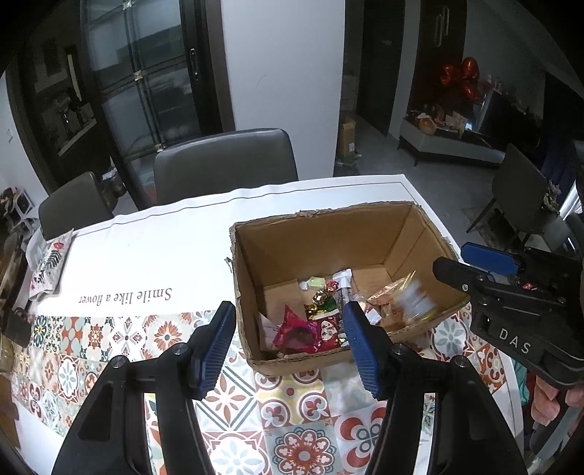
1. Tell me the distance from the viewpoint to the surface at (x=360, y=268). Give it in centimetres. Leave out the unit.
35.7
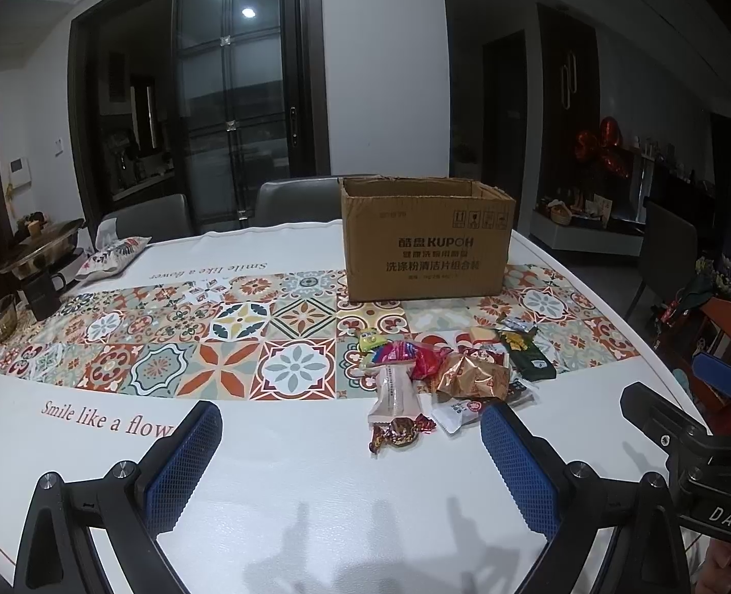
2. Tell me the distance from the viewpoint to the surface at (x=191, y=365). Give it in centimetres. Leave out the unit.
33.2
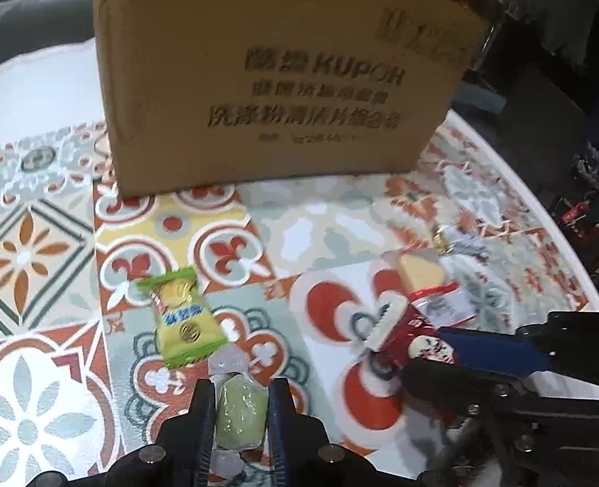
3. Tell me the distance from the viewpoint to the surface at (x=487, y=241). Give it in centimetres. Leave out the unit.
26.5
